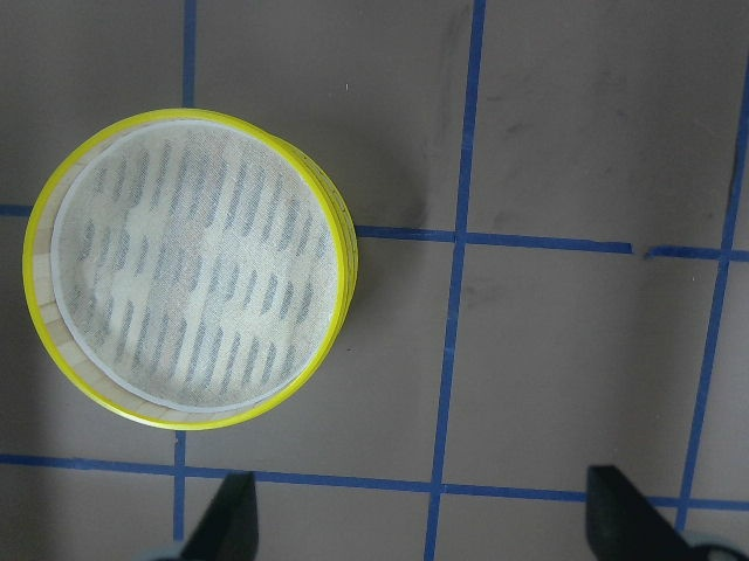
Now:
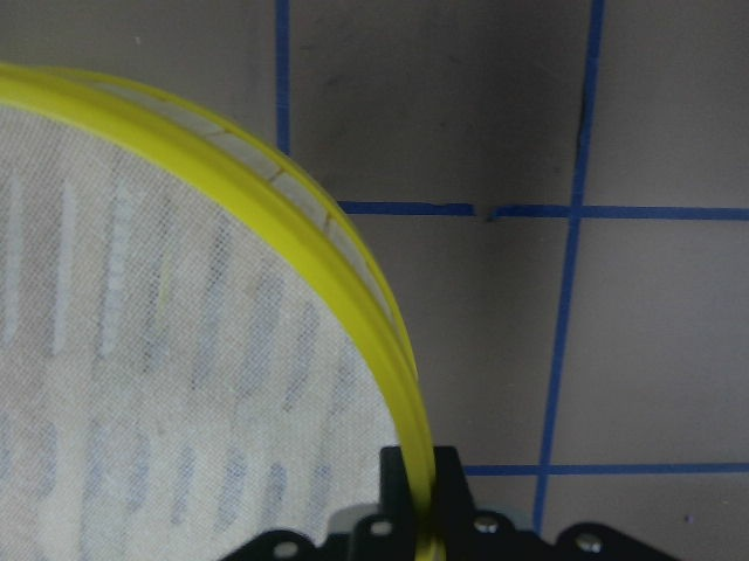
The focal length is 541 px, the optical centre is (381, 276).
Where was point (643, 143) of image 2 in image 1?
out of view
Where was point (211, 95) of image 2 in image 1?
[405, 137]
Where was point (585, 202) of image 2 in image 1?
[735, 247]
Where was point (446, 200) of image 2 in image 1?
[607, 238]
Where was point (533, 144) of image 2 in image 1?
[689, 191]
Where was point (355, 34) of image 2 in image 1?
[536, 89]
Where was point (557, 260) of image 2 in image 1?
[707, 298]
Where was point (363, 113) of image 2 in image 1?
[538, 158]
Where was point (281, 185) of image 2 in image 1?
moved
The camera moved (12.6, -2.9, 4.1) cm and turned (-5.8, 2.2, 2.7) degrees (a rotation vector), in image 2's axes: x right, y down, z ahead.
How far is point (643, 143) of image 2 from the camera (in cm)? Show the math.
Match in image 1: out of view, so can't triangulate
Depth by eye ≈ 43.2 cm
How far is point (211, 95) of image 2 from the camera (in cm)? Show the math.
Match in image 1: (405, 137)
Lens distortion: small
Without the rotation = (405, 137) rotated by (5.8, -2.2, -2.7) degrees = (377, 76)
Parallax in x = 377 - 211 = 166 px
Pixels from centre = 377 - 381 = -4 px
Depth = (focal length × move right - pixels from centre × move ahead) / parallax = (541 × 12.6 - (-4) × 4.1) / 166 = (6816.6 - (-16.4)) / 166 = 6833 / 166 = 41.2 cm
